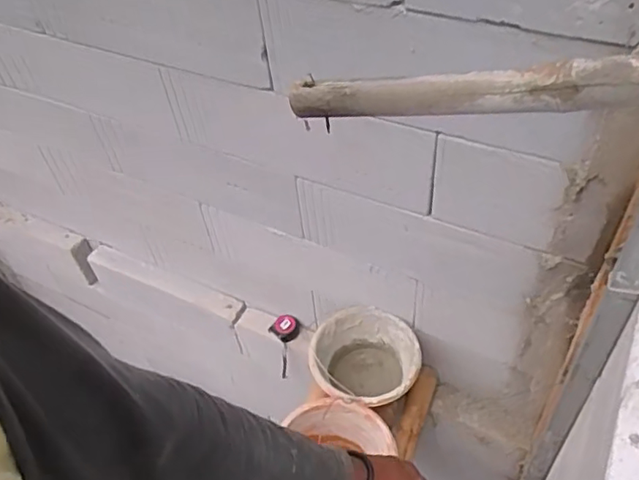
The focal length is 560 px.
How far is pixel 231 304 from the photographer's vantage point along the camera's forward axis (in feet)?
5.904

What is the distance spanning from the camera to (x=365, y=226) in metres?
1.226

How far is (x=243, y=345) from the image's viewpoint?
6.067 feet

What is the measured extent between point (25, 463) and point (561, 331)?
106.4 cm

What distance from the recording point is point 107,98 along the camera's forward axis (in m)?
1.420

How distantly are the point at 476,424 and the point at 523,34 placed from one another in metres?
1.080

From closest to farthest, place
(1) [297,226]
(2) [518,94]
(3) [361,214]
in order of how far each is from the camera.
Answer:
(2) [518,94] → (3) [361,214] → (1) [297,226]

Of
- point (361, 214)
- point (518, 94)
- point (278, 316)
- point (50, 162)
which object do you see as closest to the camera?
point (518, 94)

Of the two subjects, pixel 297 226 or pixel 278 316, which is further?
pixel 278 316

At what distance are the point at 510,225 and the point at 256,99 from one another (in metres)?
0.548

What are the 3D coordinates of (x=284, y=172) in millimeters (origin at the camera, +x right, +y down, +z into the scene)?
(-79, -150, 1240)

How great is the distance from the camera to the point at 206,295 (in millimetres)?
1838

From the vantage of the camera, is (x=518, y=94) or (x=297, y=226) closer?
(x=518, y=94)

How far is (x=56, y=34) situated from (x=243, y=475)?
126.1cm

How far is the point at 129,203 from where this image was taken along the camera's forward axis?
1.794 m

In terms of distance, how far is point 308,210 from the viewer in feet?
4.263

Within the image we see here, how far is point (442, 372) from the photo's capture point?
1.495 meters

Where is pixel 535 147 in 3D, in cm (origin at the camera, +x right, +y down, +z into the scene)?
(33.9, -14.5, 87.4)

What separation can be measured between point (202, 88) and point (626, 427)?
3.245ft

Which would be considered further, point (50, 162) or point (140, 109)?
point (50, 162)

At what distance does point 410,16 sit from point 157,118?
75.7 cm

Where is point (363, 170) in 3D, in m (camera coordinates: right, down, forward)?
(0.085, -0.137, 1.096)

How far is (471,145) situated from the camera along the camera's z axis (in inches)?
36.64
